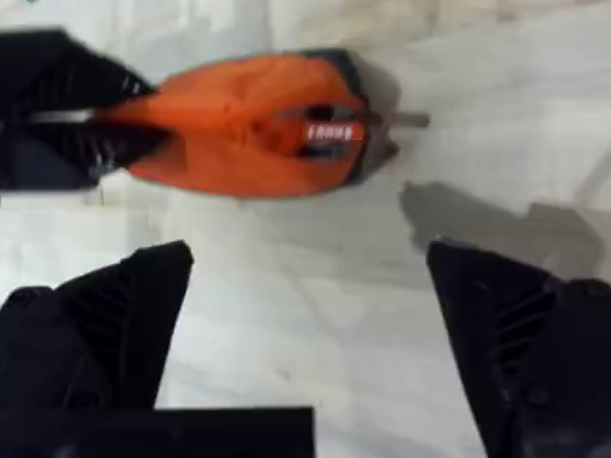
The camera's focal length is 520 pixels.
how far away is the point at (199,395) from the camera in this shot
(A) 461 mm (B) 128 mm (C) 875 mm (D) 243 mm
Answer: (A)
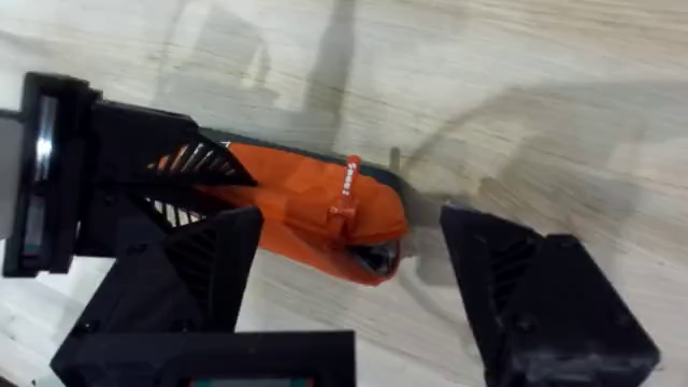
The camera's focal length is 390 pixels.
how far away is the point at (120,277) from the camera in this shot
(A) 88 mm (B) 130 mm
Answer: (B)
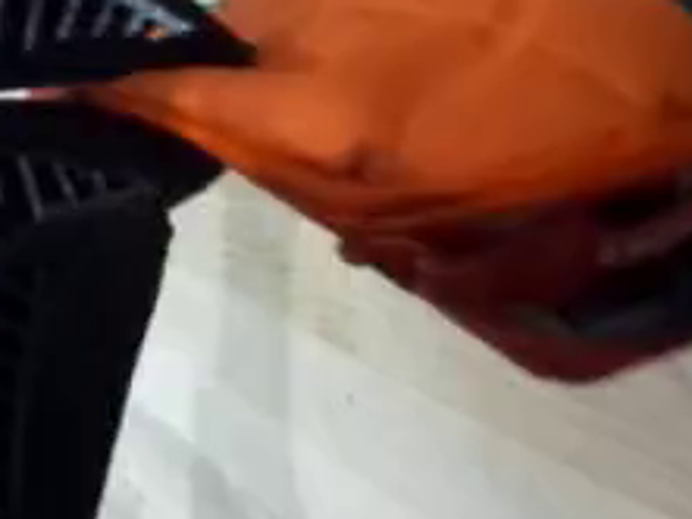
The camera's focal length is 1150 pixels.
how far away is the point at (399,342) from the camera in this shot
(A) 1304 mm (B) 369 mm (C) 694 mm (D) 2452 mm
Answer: (B)
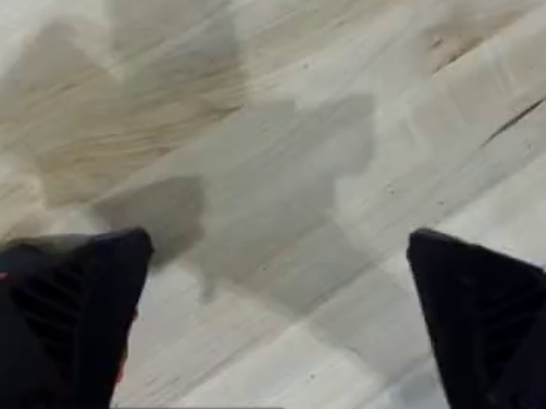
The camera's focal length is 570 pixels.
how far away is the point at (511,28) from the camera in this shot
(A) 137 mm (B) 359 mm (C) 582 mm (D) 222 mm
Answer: (B)
